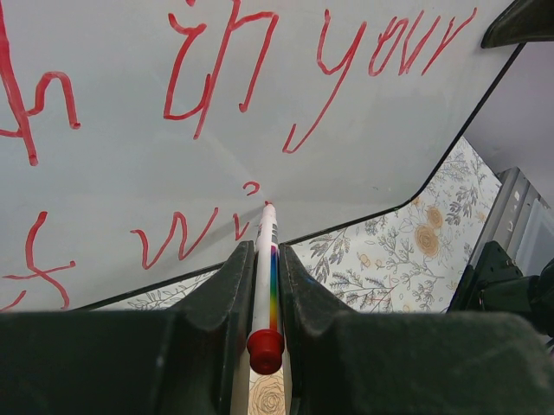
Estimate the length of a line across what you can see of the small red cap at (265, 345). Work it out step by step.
True size ≈ 1.1 cm
Opposite edges: (265, 329), (265, 374)
Size in pixels = 374 - 329 = 45 px
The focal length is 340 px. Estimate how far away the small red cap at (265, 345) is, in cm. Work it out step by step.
Depth = focal length * true size / size in pixels = 340 * 1.1 / 45 = 8.3 cm
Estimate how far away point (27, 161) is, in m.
0.121
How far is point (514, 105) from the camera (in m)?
0.520
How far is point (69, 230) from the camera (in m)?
0.153
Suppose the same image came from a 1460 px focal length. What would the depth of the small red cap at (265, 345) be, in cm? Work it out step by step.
Depth = focal length * true size / size in pixels = 1460 * 1.1 / 45 = 35.7 cm
